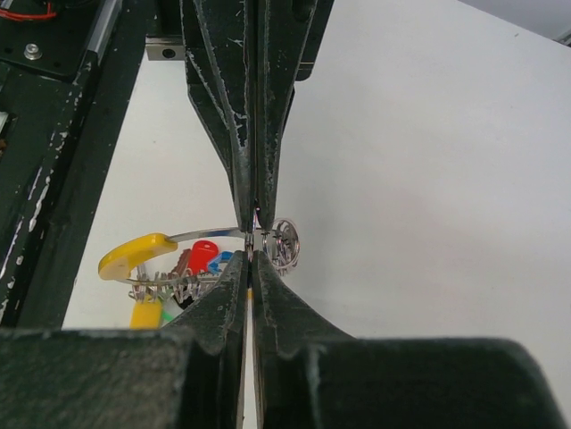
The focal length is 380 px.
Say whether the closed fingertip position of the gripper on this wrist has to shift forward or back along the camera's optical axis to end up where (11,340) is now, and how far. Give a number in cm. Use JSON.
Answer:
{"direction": "back", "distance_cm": 11.7}

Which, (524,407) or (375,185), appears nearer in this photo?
(524,407)

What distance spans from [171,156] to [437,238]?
0.29m

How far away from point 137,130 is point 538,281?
0.47 metres

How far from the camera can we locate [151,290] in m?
0.29

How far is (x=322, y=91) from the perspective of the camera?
441 mm

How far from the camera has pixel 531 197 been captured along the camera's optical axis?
507mm

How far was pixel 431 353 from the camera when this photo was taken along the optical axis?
0.03 metres

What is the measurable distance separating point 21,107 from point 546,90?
0.69 metres

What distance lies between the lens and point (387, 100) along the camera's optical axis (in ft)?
1.56

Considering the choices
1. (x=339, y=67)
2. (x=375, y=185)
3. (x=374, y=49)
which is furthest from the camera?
(x=374, y=49)

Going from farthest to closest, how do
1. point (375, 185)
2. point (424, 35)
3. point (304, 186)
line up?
1. point (424, 35)
2. point (375, 185)
3. point (304, 186)

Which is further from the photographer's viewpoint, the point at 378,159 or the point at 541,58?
the point at 541,58

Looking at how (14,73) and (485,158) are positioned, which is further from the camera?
(485,158)

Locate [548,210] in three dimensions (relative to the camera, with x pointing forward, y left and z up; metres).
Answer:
(0.511, -0.331, 0.005)

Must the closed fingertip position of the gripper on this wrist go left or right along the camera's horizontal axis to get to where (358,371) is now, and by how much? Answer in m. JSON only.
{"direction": "right", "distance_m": 0.020}

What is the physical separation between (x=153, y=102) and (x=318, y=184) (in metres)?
0.18

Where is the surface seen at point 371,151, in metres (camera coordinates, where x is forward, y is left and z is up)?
(0.436, -0.095, 0.070)

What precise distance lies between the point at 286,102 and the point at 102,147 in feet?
0.83

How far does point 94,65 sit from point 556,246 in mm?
559

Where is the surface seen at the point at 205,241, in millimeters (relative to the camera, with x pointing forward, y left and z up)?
(320, 68, -23)

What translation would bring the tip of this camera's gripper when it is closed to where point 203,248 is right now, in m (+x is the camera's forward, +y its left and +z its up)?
(0.167, 0.054, -0.011)

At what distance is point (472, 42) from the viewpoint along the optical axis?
1.905 feet

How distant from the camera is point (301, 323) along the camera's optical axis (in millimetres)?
81

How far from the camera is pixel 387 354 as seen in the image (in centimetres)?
3.3

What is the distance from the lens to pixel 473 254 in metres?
0.44

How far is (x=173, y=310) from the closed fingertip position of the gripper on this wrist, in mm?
177
